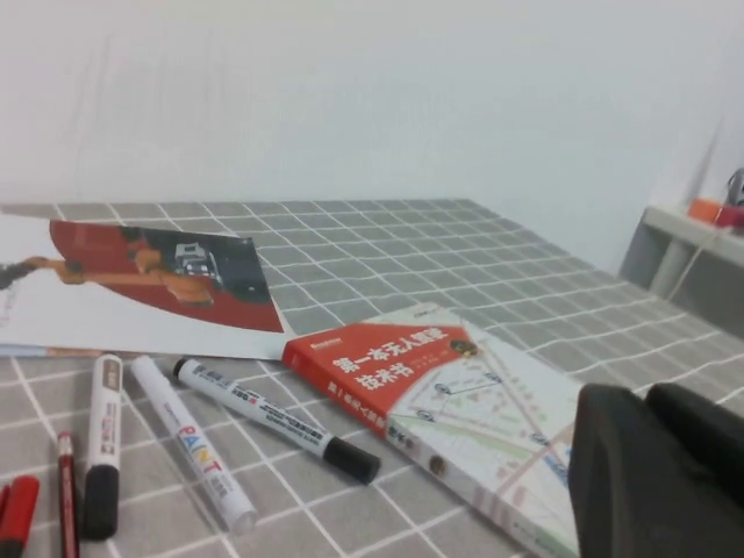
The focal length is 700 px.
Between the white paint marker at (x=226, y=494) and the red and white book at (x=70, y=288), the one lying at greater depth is the red and white book.
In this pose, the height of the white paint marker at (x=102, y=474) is 1.5 centimeters.
